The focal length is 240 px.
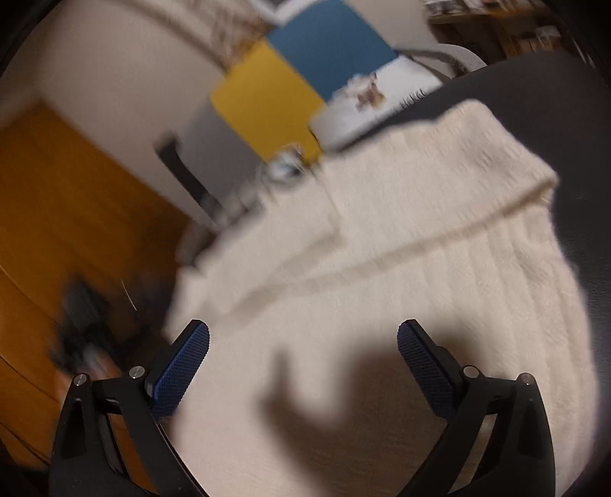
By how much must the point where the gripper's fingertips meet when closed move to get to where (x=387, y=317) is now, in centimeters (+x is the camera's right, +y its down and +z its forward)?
(5.7, 0.5, 1.9)

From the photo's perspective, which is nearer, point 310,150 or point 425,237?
point 425,237

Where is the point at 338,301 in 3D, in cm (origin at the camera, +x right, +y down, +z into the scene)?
(3.0, 3.7, 18.6)

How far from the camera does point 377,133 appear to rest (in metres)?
0.316

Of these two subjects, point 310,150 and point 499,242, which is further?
point 310,150

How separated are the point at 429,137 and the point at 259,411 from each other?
1.044 ft

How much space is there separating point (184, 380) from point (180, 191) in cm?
170.2

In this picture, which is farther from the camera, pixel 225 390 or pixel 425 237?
pixel 225 390

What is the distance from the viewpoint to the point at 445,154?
0.588 ft

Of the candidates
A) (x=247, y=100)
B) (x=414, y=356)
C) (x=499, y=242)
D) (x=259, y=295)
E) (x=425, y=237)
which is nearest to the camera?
(x=414, y=356)

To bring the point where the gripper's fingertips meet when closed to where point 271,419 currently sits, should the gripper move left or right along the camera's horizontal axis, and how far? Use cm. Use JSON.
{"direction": "left", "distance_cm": 2.5}

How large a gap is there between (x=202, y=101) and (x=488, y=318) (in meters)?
1.436

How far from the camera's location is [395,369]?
0.123m

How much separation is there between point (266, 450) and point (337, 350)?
105mm

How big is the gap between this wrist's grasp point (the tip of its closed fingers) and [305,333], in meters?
0.068

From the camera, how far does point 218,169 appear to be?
106.6 cm

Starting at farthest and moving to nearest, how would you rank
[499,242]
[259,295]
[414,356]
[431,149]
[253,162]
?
[253,162]
[259,295]
[431,149]
[499,242]
[414,356]

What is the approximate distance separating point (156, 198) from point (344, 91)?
1442 mm

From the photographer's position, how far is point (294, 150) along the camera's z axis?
913 millimetres

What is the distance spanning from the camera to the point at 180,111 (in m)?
1.051

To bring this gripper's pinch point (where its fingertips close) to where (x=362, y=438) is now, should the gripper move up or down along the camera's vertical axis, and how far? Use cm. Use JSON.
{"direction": "down", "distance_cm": 7.4}

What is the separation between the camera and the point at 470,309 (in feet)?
0.355

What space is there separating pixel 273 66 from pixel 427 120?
0.799 metres

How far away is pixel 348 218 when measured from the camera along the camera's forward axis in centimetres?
23.3

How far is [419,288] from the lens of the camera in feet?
0.464

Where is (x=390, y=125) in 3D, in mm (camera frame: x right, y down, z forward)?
(137, -199, 301)

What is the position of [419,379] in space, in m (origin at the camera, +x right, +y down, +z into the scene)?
(0.050, 0.052, 0.080)
